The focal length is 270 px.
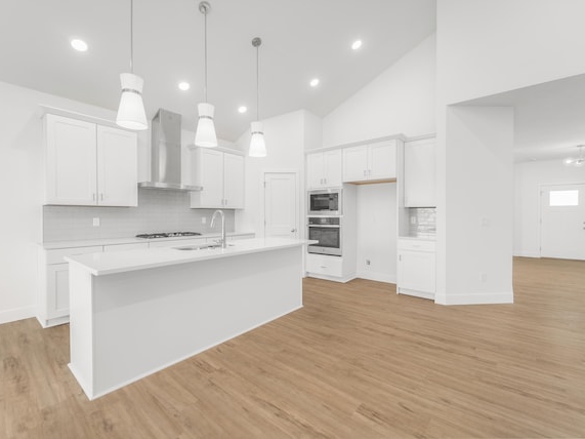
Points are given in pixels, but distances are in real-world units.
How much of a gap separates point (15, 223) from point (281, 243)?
338 centimetres

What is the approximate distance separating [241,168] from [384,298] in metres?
3.71

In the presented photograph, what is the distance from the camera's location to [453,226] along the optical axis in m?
4.01

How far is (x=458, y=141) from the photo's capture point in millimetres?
3996

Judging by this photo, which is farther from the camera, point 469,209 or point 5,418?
point 469,209

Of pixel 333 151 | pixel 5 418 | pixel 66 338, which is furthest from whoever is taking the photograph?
pixel 333 151

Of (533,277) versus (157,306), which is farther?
(533,277)

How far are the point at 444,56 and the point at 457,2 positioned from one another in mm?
657

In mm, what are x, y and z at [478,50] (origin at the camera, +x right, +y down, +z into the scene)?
(2387, -2165, 3616)

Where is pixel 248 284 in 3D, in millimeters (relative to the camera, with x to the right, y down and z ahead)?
(-508, 742, 3095)

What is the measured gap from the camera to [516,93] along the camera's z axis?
350 cm

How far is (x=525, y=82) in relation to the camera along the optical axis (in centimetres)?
332

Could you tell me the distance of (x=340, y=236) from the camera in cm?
510

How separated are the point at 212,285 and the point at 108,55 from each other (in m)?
3.20

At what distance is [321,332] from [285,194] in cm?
311

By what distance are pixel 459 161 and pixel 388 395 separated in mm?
3358

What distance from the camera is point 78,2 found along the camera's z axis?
2.75 m

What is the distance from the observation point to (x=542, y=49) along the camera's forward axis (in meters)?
3.22

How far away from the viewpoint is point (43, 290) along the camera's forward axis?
3118mm

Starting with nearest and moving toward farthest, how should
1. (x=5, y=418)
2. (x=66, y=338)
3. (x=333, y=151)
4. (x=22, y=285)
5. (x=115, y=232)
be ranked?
1. (x=5, y=418)
2. (x=66, y=338)
3. (x=22, y=285)
4. (x=115, y=232)
5. (x=333, y=151)

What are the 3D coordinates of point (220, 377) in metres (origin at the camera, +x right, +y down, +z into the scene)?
(-0.58, 1.27, 2.17)

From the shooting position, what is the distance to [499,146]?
4.03 metres
